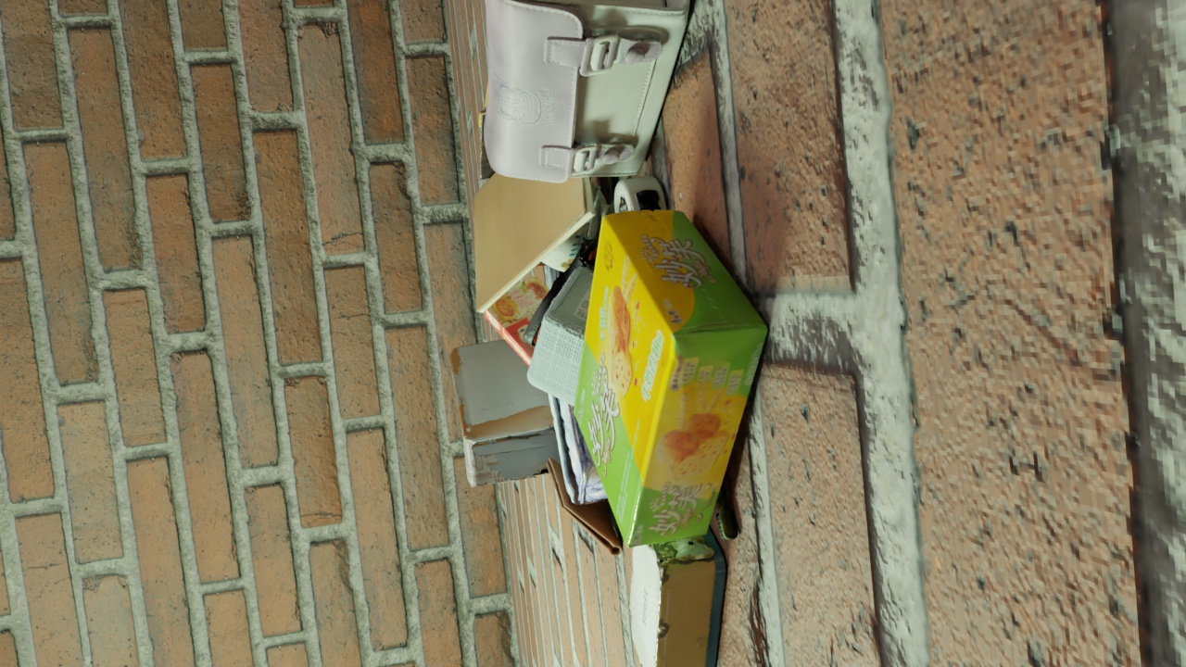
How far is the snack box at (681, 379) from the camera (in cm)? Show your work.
Edges: (679, 211), (632, 547)
Physical size parallel to the image plane ≈ 25.8 cm
Apparent size = √((679 - 632)² + (547 - 211)²) = 339 px
Focal length ≈ 850 px
Distance from the camera = focal length × physical size / apparent size = 850 × 25.8 / 339 = 64.7 cm
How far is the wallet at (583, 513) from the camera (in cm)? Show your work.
Edges: (546, 467), (621, 540)
Physical size parallel to the image plane ≈ 13.2 cm
Apparent size = √((621 - 546)² + (540 - 467)²) = 105 px
Distance from the camera = focal length × physical size / apparent size = 850 × 13.2 / 105 = 106.9 cm
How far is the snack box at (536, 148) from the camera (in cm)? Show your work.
Edges: (479, 125), (596, 152)
Physical size parallel to the image plane ≈ 12.8 cm
Apparent size = √((596 - 479)² + (152 - 125)²) = 120 px
Distance from the camera = focal length × physical size / apparent size = 850 × 12.8 / 120 = 90.7 cm
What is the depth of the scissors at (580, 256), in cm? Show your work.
Edges: (618, 178), (535, 344)
Physical size parallel to the image plane ≈ 19.0 cm
Apparent size = √((618 - 535)² + (344 - 178)²) = 186 px
Distance from the camera = focal length × physical size / apparent size = 850 × 19.0 / 186 = 86.8 cm
